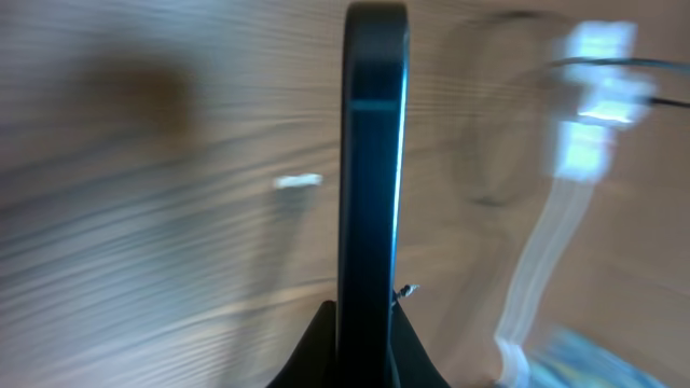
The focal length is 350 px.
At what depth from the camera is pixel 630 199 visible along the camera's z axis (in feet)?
2.534

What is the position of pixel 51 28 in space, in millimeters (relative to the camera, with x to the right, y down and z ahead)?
(-116, -66, 137)

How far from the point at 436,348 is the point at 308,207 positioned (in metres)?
0.321

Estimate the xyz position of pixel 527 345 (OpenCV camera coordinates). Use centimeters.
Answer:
(38.6, 32.1, 73.9)

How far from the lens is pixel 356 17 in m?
0.053

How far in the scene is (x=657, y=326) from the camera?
775 millimetres

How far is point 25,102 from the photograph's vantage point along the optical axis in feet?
0.457

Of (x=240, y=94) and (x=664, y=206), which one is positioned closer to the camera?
(x=240, y=94)

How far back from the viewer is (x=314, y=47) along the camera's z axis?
0.211 metres

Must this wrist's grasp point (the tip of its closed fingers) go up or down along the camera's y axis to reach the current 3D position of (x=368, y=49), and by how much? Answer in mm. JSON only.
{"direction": "up", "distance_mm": 56}

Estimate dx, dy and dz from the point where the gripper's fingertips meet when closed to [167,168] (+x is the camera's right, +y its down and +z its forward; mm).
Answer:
(-91, -47, 86)

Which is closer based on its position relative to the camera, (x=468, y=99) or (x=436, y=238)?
(x=468, y=99)

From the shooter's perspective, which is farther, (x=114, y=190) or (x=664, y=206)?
(x=664, y=206)

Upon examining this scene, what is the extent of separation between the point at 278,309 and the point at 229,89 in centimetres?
16.1

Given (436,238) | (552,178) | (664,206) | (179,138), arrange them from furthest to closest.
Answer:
1. (664,206)
2. (552,178)
3. (436,238)
4. (179,138)

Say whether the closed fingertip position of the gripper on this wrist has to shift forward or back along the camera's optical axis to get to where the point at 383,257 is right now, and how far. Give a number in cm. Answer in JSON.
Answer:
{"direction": "back", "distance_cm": 3.6}

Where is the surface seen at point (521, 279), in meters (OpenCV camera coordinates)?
(0.291, 0.141, 0.578)

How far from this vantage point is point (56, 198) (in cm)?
15.6

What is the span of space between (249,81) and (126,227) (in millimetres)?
100

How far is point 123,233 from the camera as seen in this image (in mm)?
177

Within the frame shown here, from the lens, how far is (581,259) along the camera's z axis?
2.612 feet

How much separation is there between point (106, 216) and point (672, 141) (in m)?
0.953

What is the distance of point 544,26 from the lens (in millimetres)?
370

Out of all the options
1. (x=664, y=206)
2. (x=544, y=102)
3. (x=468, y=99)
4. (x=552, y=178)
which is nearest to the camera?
(x=468, y=99)

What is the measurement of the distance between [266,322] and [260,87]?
167 millimetres

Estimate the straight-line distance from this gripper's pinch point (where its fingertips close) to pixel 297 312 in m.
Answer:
0.191

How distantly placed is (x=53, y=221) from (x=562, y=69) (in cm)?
48.8
